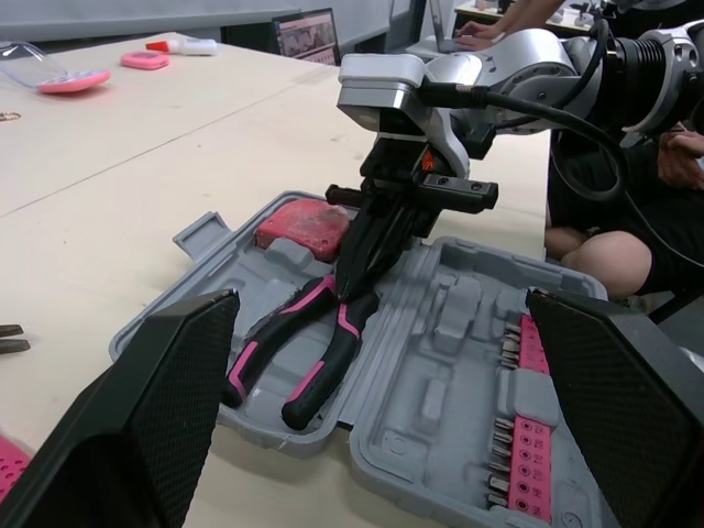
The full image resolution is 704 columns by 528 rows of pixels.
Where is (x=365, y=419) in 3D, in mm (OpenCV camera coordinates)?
(6, 69, 192)

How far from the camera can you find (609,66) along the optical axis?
0.277 m

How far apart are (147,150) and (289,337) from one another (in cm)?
31.5

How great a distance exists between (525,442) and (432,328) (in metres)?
0.082

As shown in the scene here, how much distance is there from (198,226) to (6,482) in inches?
6.32

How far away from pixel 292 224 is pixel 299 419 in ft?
0.532

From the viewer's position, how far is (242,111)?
567 mm

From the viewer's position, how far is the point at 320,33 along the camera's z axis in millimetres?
1211

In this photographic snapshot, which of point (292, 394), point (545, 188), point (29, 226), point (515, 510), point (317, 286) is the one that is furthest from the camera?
point (545, 188)

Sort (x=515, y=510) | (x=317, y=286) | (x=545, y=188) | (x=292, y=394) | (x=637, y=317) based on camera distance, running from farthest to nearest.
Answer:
(x=545, y=188) > (x=317, y=286) > (x=292, y=394) > (x=515, y=510) > (x=637, y=317)

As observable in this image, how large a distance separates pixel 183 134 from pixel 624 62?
1.406 feet

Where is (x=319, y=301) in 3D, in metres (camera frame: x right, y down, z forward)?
(-0.020, 0.022, 0.256)

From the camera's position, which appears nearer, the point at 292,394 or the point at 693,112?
the point at 292,394

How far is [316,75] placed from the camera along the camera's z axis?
30.43 inches

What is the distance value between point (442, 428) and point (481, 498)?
0.034 metres

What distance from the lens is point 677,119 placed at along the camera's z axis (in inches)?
11.55

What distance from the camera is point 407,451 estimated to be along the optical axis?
19.1cm

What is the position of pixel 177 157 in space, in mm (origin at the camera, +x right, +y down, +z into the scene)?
(-180, -111, 438)

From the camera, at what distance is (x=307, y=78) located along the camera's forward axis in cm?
75.1

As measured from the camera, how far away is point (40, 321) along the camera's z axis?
24.5cm

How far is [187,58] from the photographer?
0.782m

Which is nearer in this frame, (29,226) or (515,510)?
(515,510)

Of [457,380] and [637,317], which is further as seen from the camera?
[457,380]
